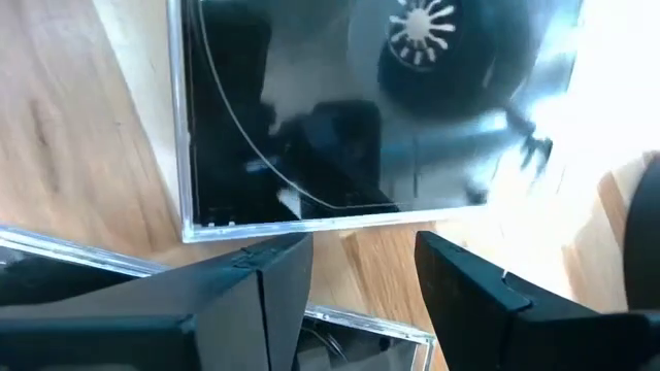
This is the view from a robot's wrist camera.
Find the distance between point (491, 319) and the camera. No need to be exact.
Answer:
Somewhere near 6 centimeters.
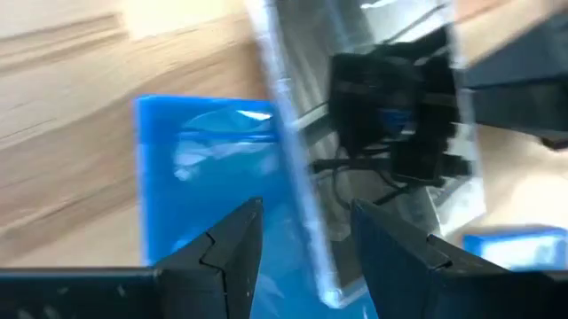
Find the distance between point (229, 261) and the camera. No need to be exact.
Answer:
Somewhere near 6 centimeters.
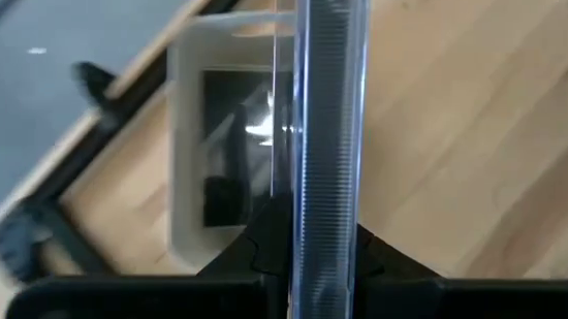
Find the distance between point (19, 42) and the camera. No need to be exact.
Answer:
Somewhere near 128 centimeters.
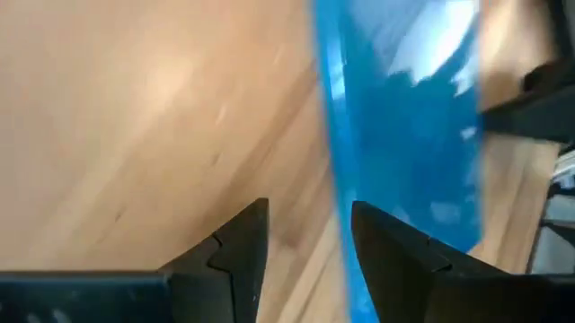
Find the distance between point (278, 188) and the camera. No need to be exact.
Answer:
Somewhere near 12 centimeters.
